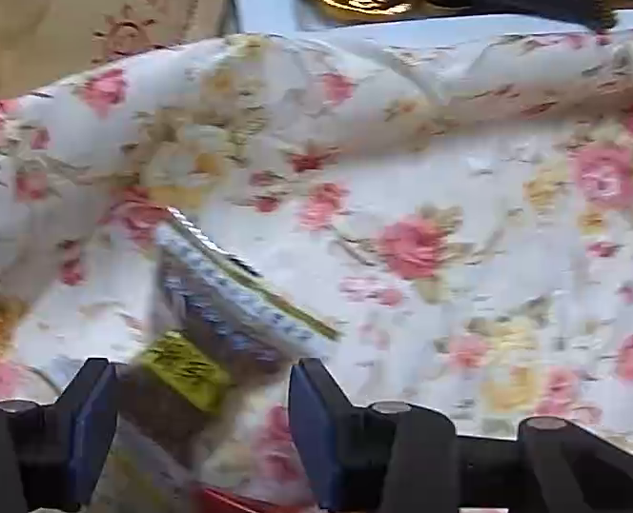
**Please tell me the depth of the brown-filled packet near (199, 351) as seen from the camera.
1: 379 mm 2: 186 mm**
2

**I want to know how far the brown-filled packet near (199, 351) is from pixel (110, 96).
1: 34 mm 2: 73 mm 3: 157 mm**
2

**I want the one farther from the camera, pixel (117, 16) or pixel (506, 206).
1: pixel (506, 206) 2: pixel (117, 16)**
1

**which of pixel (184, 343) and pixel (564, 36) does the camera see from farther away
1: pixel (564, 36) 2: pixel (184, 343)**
1

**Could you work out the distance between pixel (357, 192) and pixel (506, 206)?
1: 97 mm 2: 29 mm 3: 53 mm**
3

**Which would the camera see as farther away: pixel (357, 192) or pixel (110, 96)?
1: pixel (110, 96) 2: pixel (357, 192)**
2

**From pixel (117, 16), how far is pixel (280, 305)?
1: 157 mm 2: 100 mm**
2

